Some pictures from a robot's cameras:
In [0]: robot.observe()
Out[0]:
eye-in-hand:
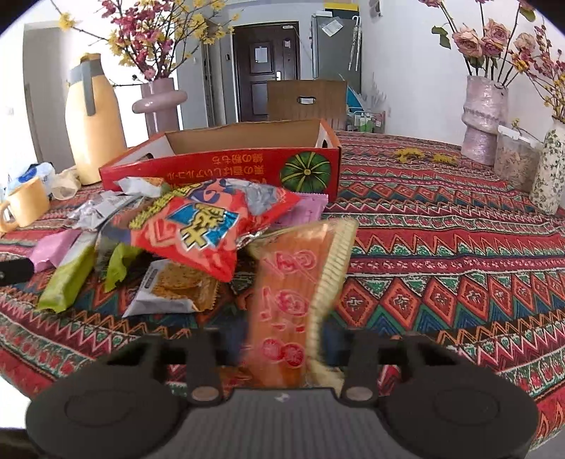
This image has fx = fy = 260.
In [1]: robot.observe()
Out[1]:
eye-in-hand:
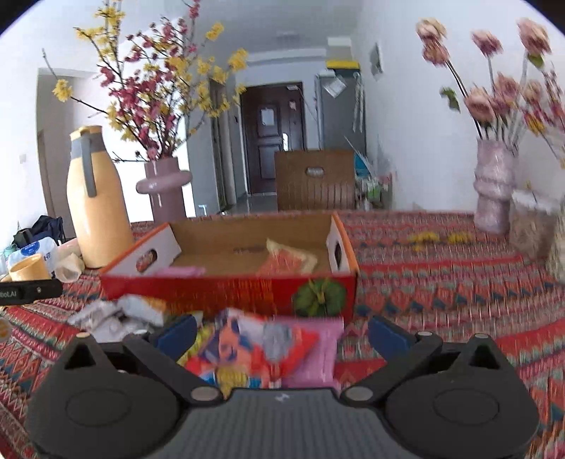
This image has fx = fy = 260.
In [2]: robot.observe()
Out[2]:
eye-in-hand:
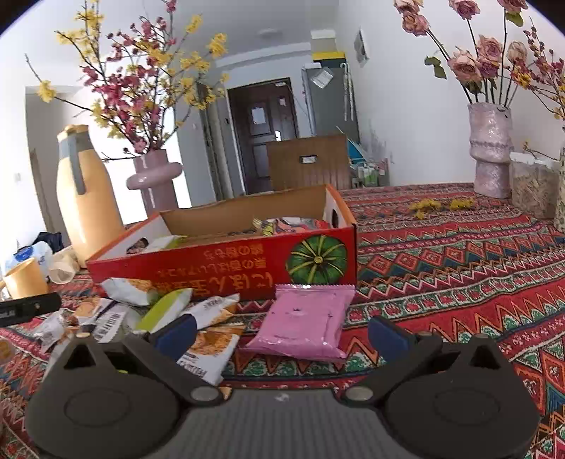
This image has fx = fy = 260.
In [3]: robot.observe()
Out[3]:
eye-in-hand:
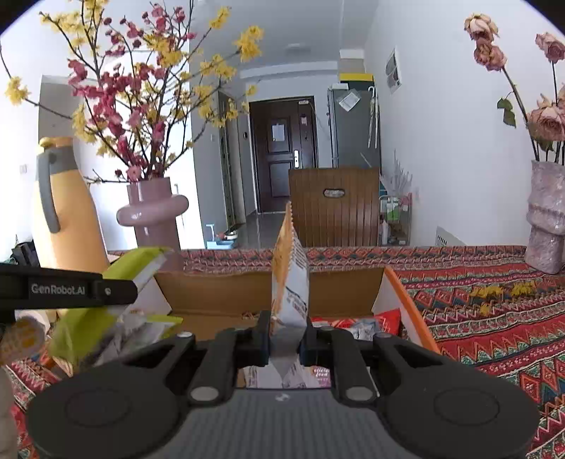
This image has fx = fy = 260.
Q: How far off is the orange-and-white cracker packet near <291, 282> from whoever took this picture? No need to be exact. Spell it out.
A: nine centimetres
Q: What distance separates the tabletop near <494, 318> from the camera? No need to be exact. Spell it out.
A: twenty-seven centimetres
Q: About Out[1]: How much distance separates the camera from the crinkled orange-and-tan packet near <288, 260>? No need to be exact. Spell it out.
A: forty centimetres
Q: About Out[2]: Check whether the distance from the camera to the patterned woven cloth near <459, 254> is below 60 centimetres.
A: yes
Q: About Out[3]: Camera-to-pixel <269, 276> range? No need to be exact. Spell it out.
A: thirty-two centimetres
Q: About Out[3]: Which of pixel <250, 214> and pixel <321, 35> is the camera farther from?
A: pixel <250, 214>
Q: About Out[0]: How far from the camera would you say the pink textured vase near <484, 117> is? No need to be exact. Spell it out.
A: forty-four centimetres
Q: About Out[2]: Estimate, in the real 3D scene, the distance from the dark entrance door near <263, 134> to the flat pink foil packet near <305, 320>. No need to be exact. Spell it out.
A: four hundred seventy centimetres
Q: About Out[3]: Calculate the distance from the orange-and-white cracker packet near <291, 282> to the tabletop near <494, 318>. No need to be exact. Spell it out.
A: thirty-five centimetres
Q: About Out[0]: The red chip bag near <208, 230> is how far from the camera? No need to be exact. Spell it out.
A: sixteen centimetres
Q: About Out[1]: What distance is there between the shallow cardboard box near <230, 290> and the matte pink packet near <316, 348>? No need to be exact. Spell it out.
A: eleven centimetres
